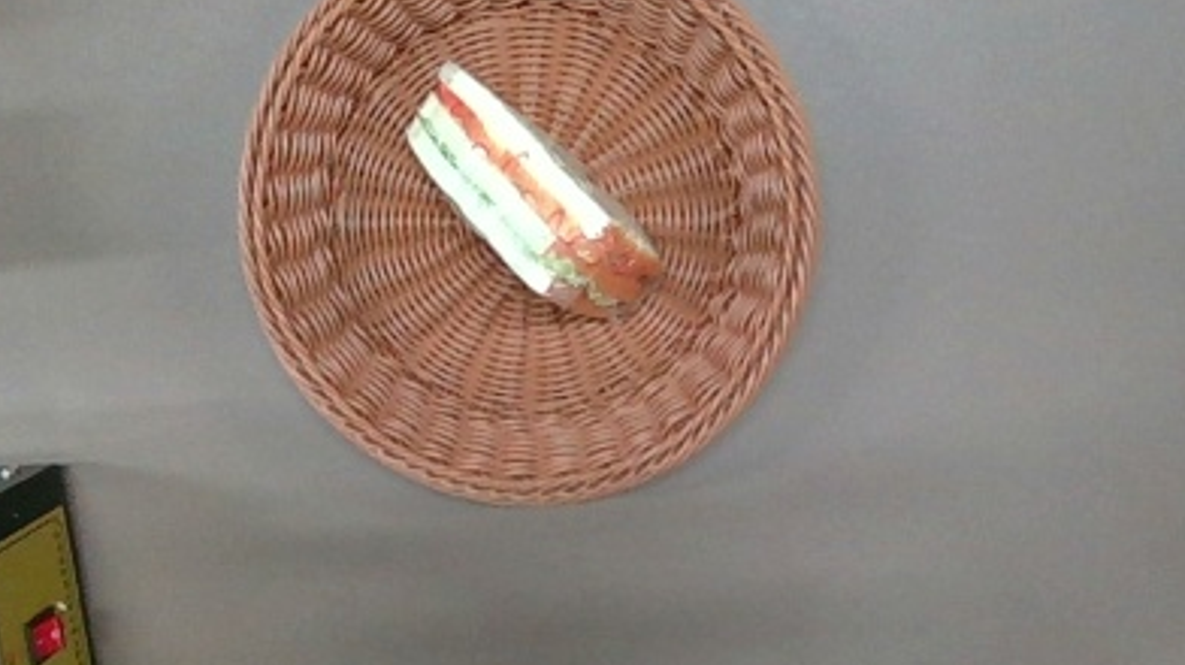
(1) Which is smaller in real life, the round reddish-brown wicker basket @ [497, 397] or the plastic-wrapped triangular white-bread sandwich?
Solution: the plastic-wrapped triangular white-bread sandwich
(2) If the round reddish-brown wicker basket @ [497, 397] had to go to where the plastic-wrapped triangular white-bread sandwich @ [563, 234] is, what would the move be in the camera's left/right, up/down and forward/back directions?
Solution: right by 4.0 centimeters, up by 6.6 centimeters, back by 13.1 centimeters
